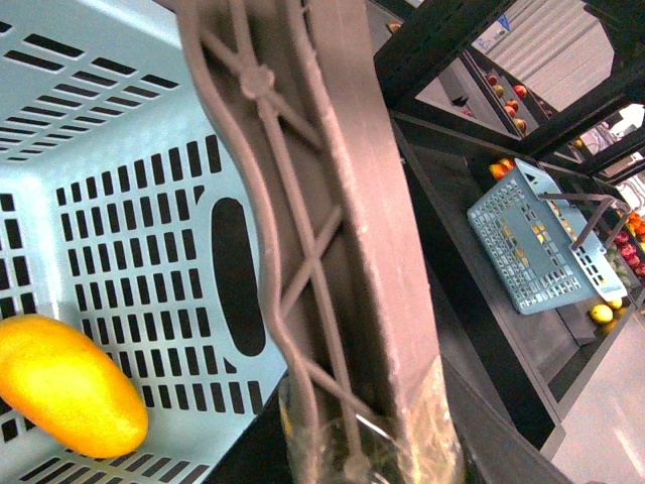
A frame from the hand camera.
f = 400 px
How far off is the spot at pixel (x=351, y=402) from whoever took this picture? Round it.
0.06 m
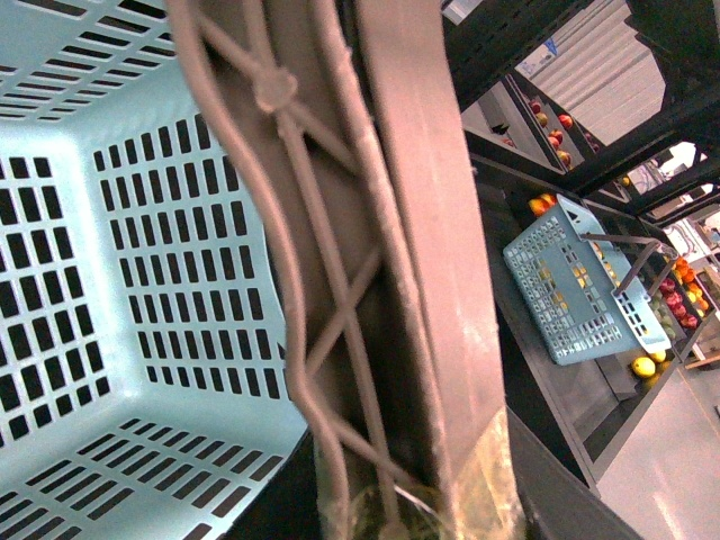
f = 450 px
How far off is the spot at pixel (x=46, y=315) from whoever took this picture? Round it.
0.29 m
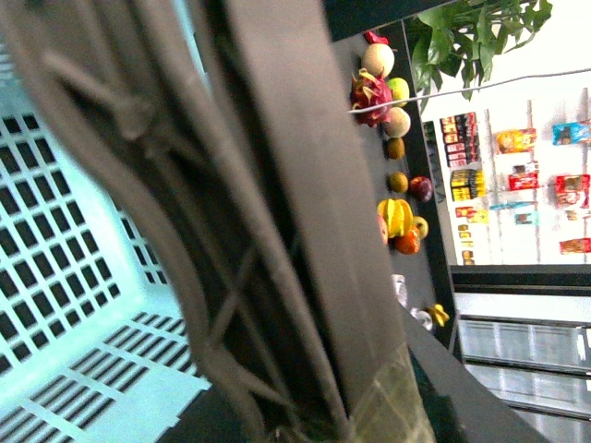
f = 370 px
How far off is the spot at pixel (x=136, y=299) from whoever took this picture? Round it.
0.35 m
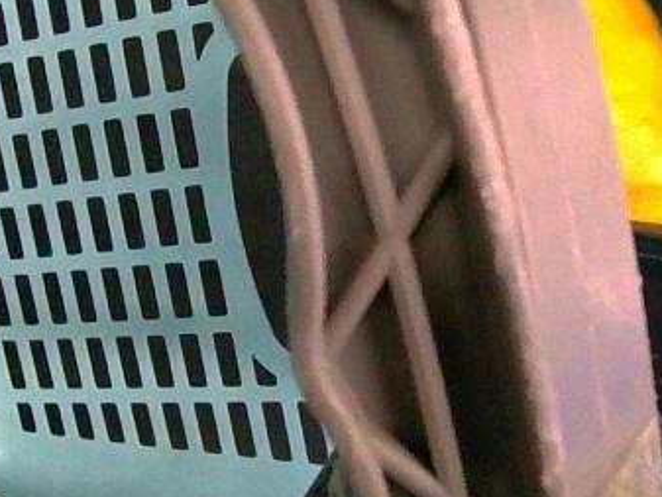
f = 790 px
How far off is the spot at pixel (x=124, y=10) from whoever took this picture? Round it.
0.27 m
